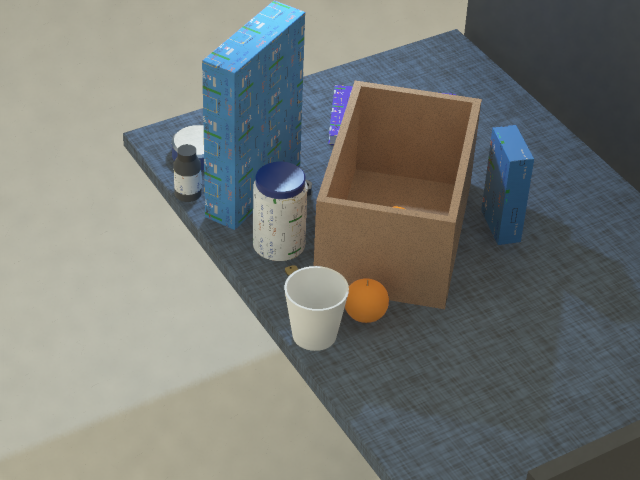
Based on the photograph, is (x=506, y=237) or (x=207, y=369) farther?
(x=207, y=369)

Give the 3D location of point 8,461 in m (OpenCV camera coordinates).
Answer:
(-0.601, 0.427, 2.988)

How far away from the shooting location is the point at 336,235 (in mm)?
2239

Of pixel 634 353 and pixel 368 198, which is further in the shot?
pixel 368 198

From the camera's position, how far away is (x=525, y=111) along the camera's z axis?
266.3 cm

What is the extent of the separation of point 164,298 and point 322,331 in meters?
1.203

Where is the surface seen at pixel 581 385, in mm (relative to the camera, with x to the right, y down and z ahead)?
(369, 205, 2186)

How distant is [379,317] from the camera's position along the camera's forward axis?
2.244m

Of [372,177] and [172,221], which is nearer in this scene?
[372,177]

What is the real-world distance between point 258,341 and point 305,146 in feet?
2.568

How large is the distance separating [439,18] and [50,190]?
47.98 inches

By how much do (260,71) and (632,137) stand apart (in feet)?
2.140

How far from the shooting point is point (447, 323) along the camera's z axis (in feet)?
7.446

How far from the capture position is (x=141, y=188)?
11.849 ft

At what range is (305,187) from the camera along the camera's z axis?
2.300 m

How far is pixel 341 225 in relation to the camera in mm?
2224

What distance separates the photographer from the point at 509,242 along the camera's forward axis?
94.61 inches

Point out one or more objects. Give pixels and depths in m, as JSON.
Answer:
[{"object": "cup", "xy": [315, 305], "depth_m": 2.248}, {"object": "jar", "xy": [279, 211], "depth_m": 2.283}]
